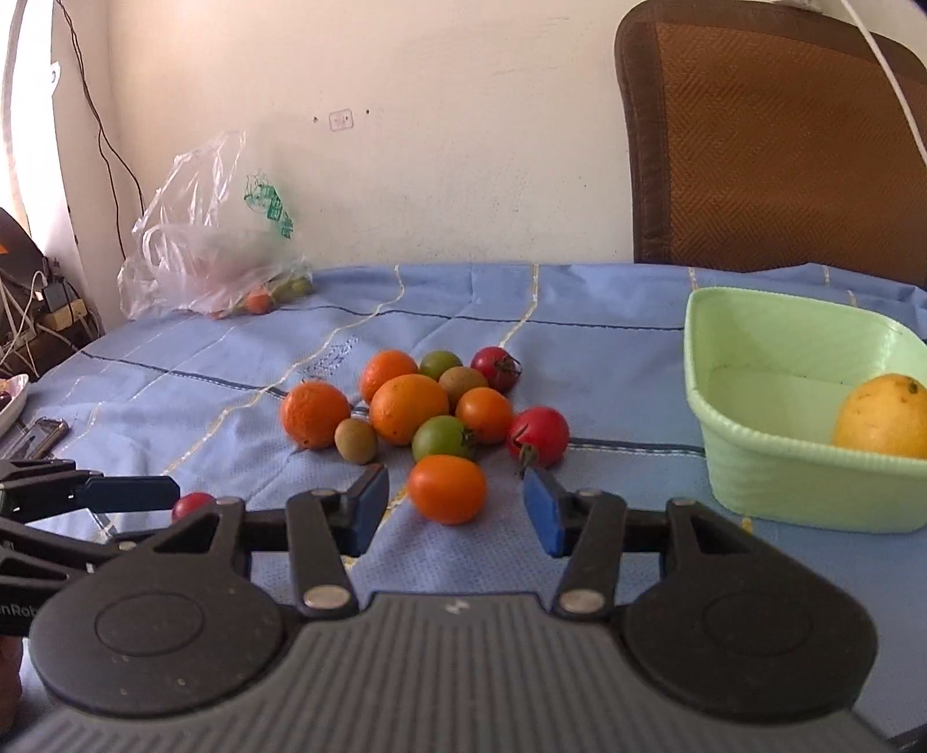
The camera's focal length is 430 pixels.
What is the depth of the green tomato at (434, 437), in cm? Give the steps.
True size ≈ 2.8 cm
Edge pixels: (413, 439), (472, 436)
Size in pixels = √((472 - 413)² + (439 - 436)²) = 59 px
Depth = focal length · true size / size in pixels = 430 · 2.8 / 59 = 20.4 cm
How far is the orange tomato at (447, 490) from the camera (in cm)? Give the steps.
True size ≈ 3.3 cm
Edge pixels: (407, 490), (486, 490)
Size in pixels = 486 - 407 = 79 px
Depth = focal length · true size / size in pixels = 430 · 3.3 / 79 = 18.0 cm
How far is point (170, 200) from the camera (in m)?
0.44
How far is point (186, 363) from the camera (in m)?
0.38
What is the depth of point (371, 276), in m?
0.50
